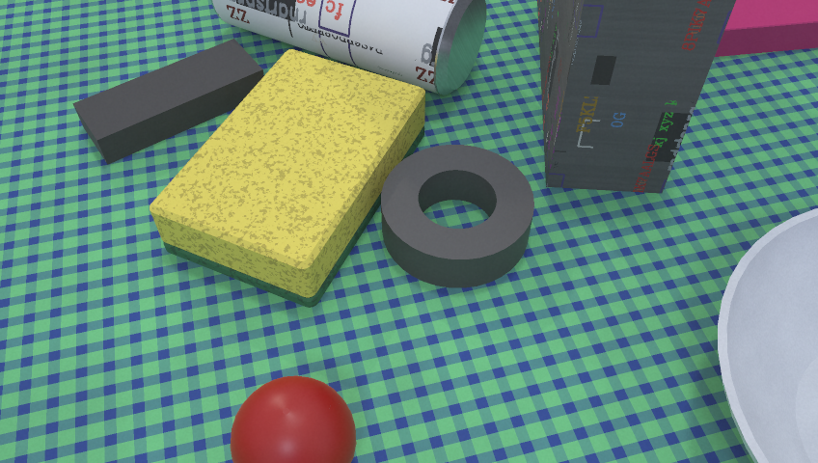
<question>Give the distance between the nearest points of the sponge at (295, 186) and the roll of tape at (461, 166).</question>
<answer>Around 3 millimetres.</answer>
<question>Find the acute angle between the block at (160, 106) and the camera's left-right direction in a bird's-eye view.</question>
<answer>Around 36°.</answer>
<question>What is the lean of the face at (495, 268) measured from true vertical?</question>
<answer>Around 0°.</answer>
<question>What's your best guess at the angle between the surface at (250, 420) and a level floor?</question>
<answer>Around 36°.</answer>
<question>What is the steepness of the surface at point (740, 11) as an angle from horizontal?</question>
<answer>Around 0°.</answer>
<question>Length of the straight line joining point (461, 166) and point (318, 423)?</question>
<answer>Around 135 millimetres.</answer>
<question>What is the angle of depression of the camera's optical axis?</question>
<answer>Around 51°.</answer>
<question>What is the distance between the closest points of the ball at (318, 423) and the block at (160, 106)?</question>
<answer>Around 154 millimetres.</answer>
